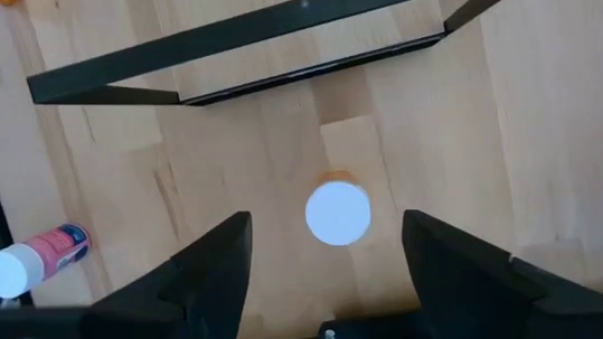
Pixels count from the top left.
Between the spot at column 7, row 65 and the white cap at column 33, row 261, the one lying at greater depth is the spot at column 7, row 65.
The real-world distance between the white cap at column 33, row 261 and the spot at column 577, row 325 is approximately 34.9 centimetres.
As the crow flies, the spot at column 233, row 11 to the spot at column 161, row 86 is 10.3 centimetres.
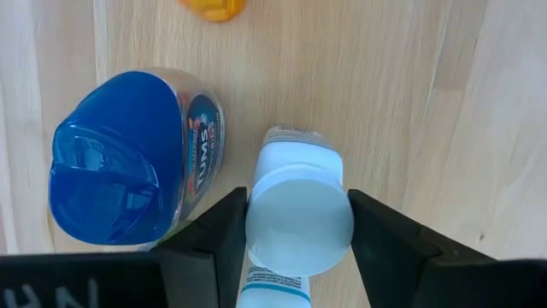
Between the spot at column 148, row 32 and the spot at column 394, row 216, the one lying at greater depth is the spot at column 148, row 32.
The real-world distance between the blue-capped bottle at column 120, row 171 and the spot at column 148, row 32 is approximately 11.5 centimetres.
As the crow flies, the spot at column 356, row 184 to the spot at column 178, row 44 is 14.3 centimetres.
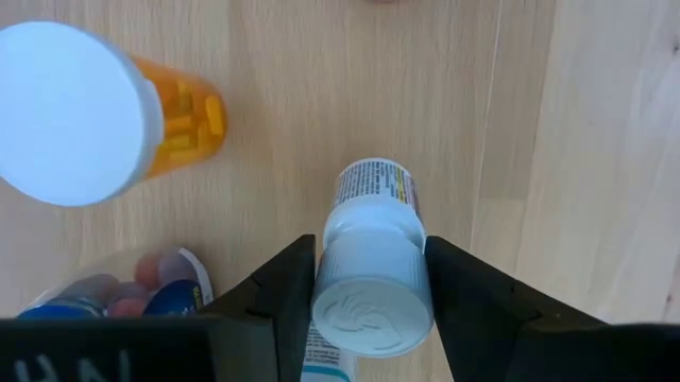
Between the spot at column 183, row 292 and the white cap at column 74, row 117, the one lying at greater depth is the spot at column 183, row 292.
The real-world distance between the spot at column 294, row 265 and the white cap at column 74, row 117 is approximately 6.8 centimetres.
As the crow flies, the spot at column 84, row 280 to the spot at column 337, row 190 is 9.4 centimetres.
